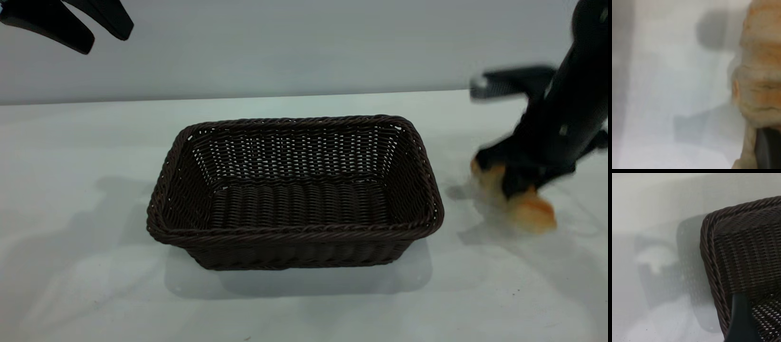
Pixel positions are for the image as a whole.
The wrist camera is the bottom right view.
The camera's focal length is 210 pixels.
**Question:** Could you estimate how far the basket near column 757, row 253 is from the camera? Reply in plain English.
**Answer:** I'd estimate 0.389 meters.

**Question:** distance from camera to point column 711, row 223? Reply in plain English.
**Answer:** Maybe 0.275 meters.

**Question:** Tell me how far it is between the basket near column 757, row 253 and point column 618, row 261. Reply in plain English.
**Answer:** Best guess: 0.237 meters.

